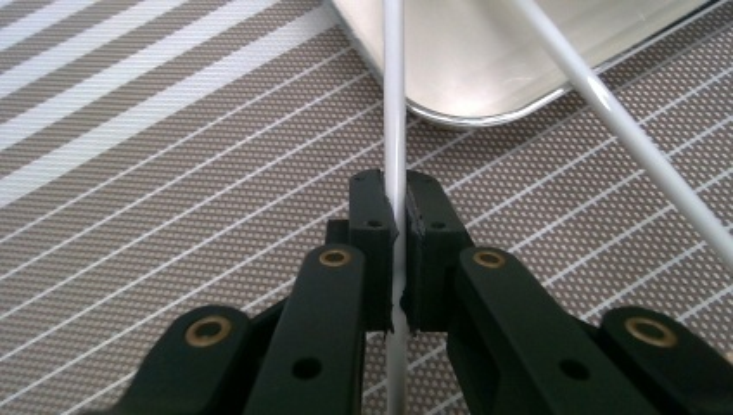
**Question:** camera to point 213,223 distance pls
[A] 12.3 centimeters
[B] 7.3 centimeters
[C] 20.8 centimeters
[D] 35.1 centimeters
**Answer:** [A] 12.3 centimeters

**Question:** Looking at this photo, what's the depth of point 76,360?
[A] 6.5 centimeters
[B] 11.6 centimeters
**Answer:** [B] 11.6 centimeters

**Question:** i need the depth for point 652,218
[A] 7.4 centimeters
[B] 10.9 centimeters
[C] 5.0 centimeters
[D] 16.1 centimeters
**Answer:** [B] 10.9 centimeters

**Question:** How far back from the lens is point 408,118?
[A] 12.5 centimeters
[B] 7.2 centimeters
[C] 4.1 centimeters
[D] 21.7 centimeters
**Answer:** [A] 12.5 centimeters

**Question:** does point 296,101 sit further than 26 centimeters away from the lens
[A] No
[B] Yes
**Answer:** [A] No

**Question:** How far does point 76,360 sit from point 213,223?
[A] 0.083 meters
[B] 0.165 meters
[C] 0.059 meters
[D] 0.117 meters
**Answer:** [C] 0.059 meters

